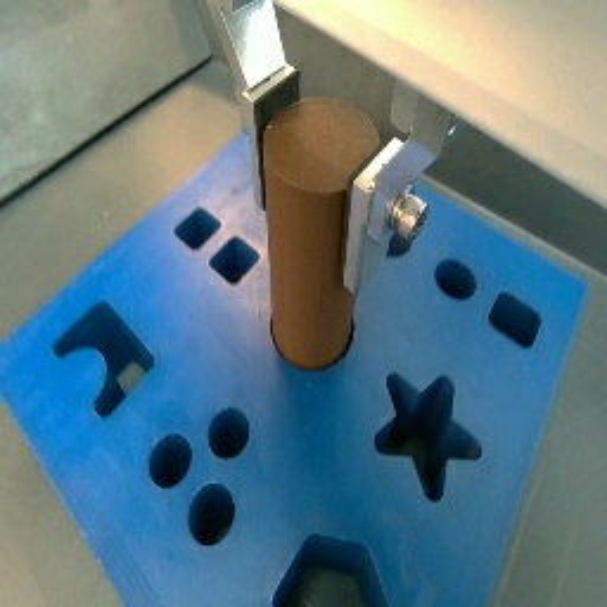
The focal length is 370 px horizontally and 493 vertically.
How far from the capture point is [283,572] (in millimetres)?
140

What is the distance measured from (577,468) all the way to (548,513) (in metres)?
0.029

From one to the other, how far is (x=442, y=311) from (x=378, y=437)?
0.212 ft

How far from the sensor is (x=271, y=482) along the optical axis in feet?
0.512

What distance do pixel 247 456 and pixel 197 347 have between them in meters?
0.052

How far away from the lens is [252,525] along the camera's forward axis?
0.148m

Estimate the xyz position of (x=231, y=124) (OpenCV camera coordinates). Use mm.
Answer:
(-67, -138, 378)

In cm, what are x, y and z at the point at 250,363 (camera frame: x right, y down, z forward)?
(-2.3, 2.3, 18.4)

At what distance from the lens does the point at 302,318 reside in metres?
0.153

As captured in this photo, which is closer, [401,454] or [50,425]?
[50,425]

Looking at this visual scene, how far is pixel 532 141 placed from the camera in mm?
67

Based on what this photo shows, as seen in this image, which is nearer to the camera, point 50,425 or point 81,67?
point 50,425

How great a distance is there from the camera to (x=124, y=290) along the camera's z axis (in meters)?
0.207

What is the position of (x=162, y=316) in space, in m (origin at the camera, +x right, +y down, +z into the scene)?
(-0.072, 0.005, 0.199)

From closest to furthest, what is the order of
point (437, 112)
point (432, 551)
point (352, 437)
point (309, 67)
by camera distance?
1. point (437, 112)
2. point (432, 551)
3. point (352, 437)
4. point (309, 67)

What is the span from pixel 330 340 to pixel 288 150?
67 mm

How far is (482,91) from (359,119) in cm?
6.4

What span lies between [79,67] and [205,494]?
0.361 m

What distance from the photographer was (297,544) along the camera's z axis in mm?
144

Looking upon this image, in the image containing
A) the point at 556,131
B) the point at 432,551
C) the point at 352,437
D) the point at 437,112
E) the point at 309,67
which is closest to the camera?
the point at 556,131

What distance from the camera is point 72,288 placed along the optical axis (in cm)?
20.9

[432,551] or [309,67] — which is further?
[309,67]

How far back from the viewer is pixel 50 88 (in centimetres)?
35.0
